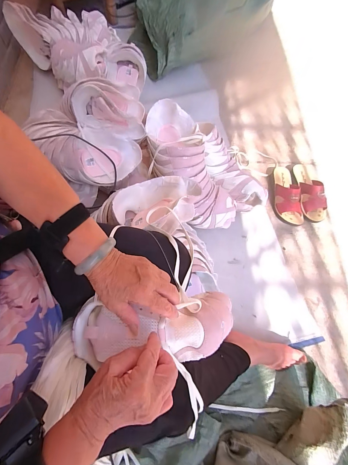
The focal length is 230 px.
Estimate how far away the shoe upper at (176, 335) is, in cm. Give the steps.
Endpoints: (72, 334), (232, 326)
Real size ≈ 24.5 cm
Size in the image = √((232 − 72)² + (334 − 326)²) = 160 px
Depth = focal length × real size / size in the image = 230 × 24.5 / 160 = 35.2 cm
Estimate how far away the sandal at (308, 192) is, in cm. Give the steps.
Endpoints: (302, 164), (318, 222)
Real size ≈ 21.9 cm
Size in the image = √((318 − 302)² + (222 − 164)²) = 60 px
Depth = focal length × real size / size in the image = 230 × 21.9 / 60 = 84.0 cm
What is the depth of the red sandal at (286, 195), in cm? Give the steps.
Endpoints: (281, 166), (290, 225)
Real size ≈ 20.8 cm
Size in the image = √((290 − 281)² + (225 − 166)²) = 60 px
Depth = focal length × real size / size in the image = 230 × 20.8 / 60 = 79.7 cm
